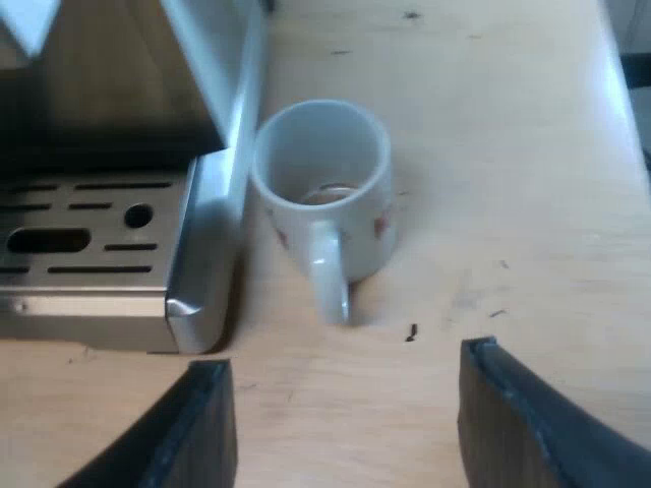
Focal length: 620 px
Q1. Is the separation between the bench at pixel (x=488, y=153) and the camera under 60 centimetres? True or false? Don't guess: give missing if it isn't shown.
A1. True

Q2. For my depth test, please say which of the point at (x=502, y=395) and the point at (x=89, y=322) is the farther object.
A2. The point at (x=89, y=322)

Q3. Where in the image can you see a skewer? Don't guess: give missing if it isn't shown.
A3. missing

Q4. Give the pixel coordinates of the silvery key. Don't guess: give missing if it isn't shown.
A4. missing

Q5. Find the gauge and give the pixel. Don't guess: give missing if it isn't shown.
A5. missing

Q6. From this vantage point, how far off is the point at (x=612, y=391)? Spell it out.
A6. Thirty-seven centimetres

